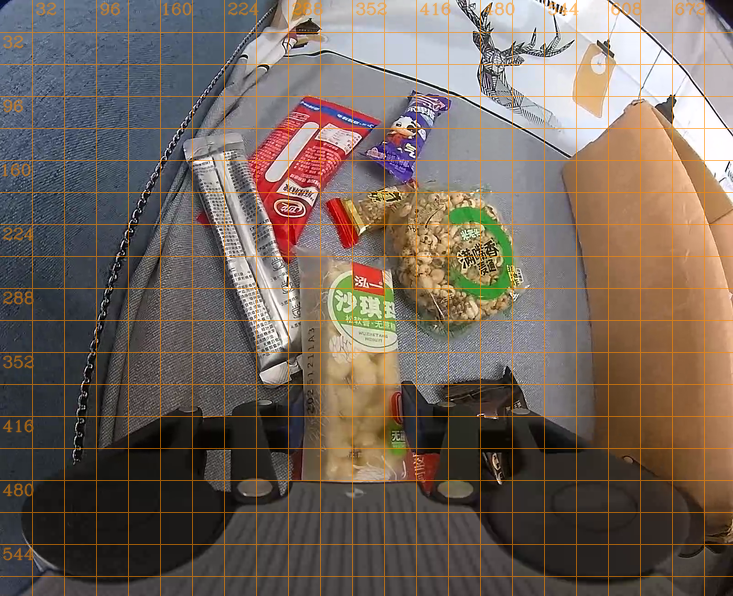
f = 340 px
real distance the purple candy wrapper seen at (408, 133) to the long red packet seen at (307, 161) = 7 cm.
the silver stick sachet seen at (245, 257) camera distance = 17 cm.
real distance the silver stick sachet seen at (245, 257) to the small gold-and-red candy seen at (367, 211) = 8 cm.
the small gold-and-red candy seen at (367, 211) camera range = 20 cm.
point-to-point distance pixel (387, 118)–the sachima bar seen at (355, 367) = 21 cm.
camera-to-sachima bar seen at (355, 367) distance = 13 cm.
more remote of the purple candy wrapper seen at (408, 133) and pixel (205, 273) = The purple candy wrapper seen at (408, 133).
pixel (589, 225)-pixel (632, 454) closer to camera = Pixel (632, 454).
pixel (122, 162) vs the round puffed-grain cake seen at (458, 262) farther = The round puffed-grain cake seen at (458, 262).
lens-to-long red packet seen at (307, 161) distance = 20 cm.
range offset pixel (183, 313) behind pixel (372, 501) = 10 cm.
